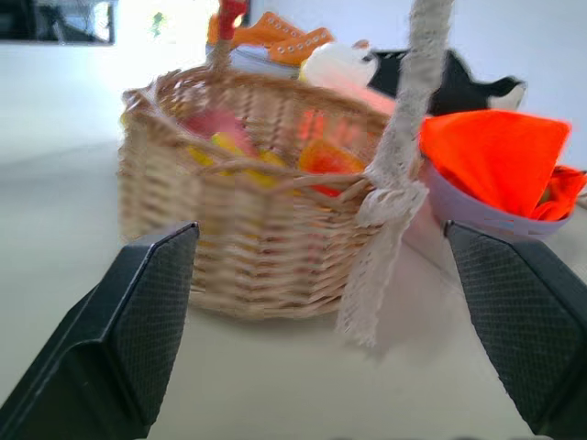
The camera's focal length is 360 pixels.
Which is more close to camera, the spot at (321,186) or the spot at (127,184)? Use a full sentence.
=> Weighing the spot at (321,186) against the spot at (127,184) for camera distance, the nearer is the spot at (321,186).
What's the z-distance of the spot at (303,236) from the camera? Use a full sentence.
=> The spot at (303,236) sits 18.1 cm from the camera.
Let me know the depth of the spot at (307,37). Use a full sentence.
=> The distance from the camera to the spot at (307,37) is 67.0 cm.
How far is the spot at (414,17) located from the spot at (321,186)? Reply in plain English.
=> Straight-line distance, the spot at (414,17) to the spot at (321,186): 8.3 cm.
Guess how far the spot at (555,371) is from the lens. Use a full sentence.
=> The estimated depth of the spot at (555,371) from the camera is 6.2 cm.
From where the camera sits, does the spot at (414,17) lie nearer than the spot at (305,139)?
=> yep
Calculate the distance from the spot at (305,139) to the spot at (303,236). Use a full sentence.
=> The straight-line distance between the spot at (305,139) and the spot at (303,236) is 17.9 cm.
